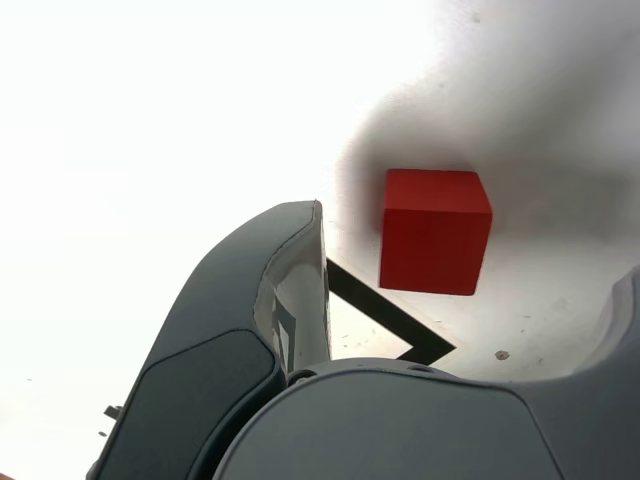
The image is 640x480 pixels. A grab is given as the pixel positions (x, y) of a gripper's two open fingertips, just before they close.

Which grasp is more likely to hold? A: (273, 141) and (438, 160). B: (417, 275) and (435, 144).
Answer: B

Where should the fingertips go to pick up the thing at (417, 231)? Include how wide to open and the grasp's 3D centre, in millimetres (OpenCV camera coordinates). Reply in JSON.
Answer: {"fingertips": [[359, 211], [497, 221]], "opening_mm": 62, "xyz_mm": [50, -11, 178]}

